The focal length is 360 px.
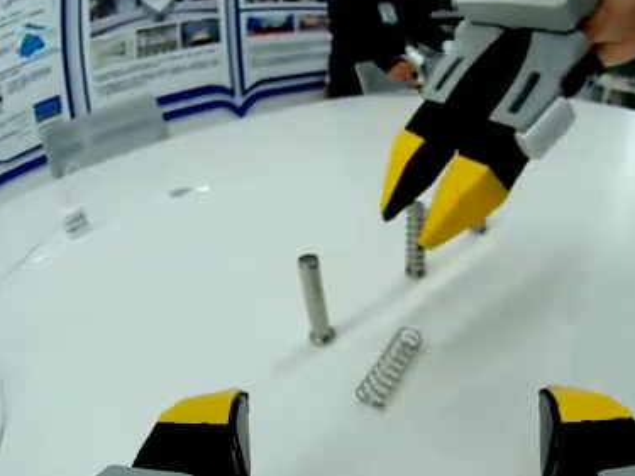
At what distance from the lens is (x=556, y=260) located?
9.84 inches

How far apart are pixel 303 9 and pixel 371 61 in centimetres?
124.7

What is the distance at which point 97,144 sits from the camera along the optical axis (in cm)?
90.4

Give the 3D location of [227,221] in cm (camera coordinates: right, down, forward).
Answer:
(-10.3, -1.9, 40.2)

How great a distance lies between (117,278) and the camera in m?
0.316

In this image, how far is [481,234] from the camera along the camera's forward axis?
0.996 feet

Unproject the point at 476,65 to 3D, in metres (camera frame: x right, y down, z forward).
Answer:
(0.083, -0.095, 0.165)

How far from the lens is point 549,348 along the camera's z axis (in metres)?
0.176

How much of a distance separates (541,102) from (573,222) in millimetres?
236

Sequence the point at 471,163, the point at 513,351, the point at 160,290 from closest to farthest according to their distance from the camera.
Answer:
the point at 471,163 → the point at 513,351 → the point at 160,290

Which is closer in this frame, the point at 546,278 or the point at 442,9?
the point at 546,278

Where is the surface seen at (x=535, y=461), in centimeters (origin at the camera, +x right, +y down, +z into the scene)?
(9.4, 10.6, 11.9)

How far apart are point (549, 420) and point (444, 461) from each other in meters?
0.078

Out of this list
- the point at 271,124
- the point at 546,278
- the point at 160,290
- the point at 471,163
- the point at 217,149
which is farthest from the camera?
the point at 271,124

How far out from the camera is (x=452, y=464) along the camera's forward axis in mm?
131

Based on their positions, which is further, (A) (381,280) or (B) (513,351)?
(A) (381,280)

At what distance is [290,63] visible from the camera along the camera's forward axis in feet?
7.695

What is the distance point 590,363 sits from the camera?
156mm

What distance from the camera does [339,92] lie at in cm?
152.8

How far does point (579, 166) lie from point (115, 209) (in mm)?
727

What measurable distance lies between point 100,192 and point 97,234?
23.5cm

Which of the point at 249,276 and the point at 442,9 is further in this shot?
the point at 442,9

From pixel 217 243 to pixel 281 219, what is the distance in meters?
0.075
